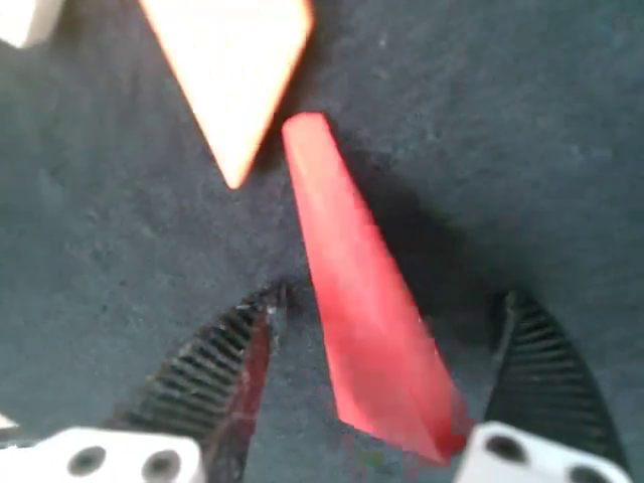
Q1. I want to know how far the spot at x=635, y=243 is from the camera. Report lengths in centimetres.
A1. approximately 9.0 centimetres

Q2. Checking: how far is the spot at x=459, y=71 from my camera right now in centimetres?
A2. approximately 7.8 centimetres

Q3. Say the depth of the spot at x=63, y=451. Report lengths in centimetres.
A3. approximately 7.4 centimetres

Q4. Which is nearest the camera out of the spot at x=252, y=182 and the spot at x=557, y=462?
A4. the spot at x=557, y=462

Q5. depth of the spot at x=471, y=365
Report lengths in centimetres.
A5. approximately 11.6 centimetres

Q6. Now find how far the spot at x=252, y=182 is from the spot at x=557, y=462. Report lengths in centimetres.
A6. approximately 7.3 centimetres

Q7. Estimate, in the real 3D scene, the distance from the spot at x=471, y=365 to the spot at x=479, y=26. Report lengths in centimetres.
A7. approximately 8.0 centimetres

